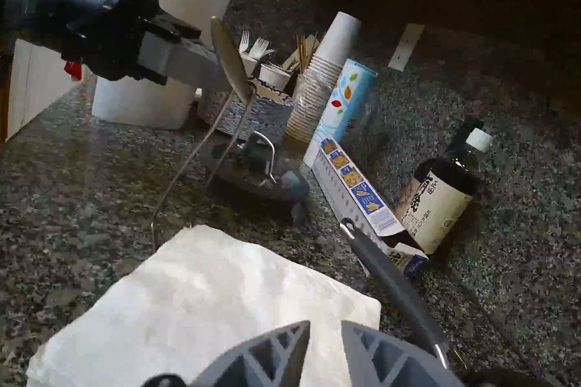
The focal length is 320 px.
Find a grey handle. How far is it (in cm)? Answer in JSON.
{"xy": [429, 335], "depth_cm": 26.0}
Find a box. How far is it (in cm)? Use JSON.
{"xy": [353, 198], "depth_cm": 43.0}
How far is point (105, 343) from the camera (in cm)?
14.1
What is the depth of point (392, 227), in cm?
36.5
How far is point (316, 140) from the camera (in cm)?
61.9
